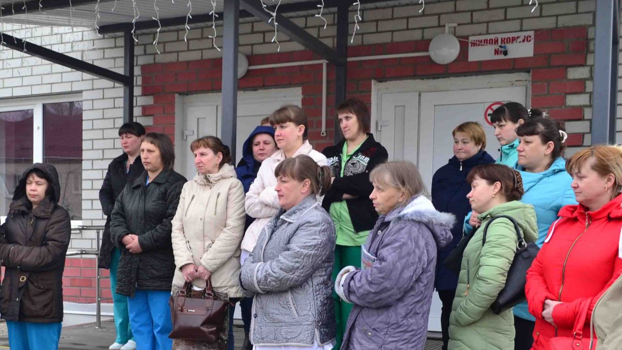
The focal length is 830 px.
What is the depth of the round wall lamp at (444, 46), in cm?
684.4
